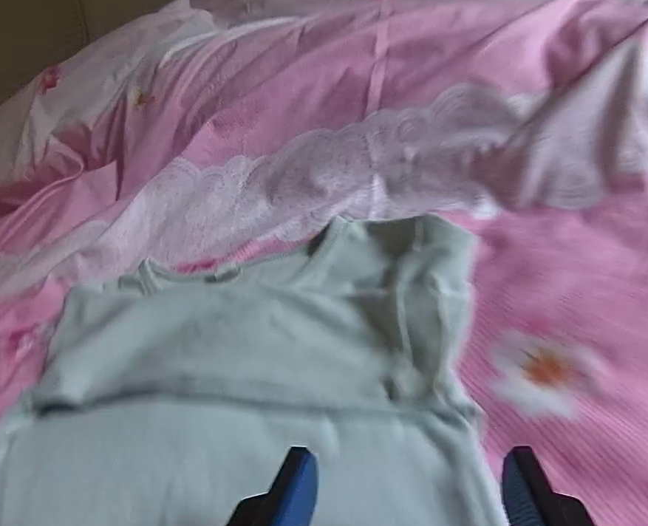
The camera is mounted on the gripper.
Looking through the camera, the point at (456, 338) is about 230 millimeters away.
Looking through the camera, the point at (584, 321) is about 215 millimeters away.
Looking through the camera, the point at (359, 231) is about 326 millimeters away.
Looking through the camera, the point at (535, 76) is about 339 millimeters away.
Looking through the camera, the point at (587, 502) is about 144 millimeters away.
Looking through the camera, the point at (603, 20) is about 336 millimeters away.
